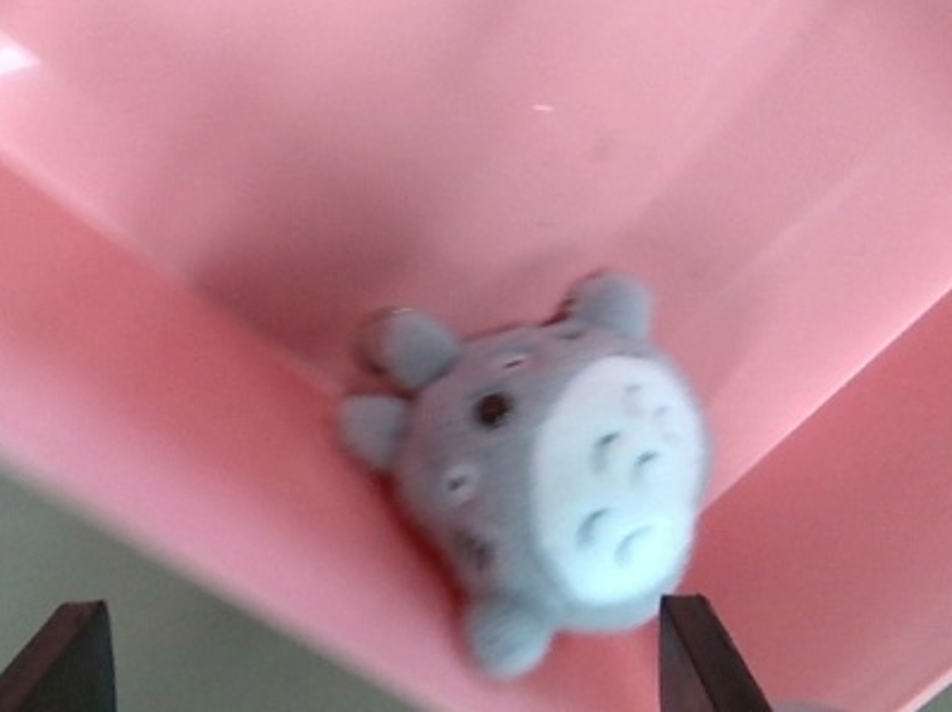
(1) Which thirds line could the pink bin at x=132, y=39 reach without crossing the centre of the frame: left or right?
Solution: left
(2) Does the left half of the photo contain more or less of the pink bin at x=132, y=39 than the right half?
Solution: more
